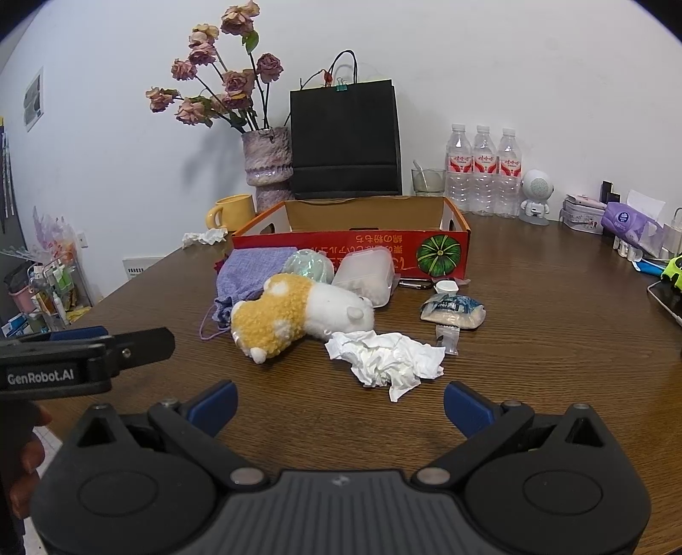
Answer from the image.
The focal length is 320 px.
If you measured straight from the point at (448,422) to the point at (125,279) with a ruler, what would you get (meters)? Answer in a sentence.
From the point at (448,422) to the point at (125,279) it is 1.586 m.
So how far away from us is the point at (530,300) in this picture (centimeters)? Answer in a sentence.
From the viewpoint of this photo, the point at (530,300) is 35.5 cm away.
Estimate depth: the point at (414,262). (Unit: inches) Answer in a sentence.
Along the camera's viewing axis, the point at (414,262) is 16.1 in out.
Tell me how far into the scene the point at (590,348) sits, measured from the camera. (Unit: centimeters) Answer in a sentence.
Seen from the camera, the point at (590,348) lies at a depth of 26.3 cm.
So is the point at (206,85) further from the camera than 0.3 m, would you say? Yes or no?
yes
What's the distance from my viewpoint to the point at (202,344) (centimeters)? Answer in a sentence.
The distance from the camera to the point at (202,344) is 33.3 cm.
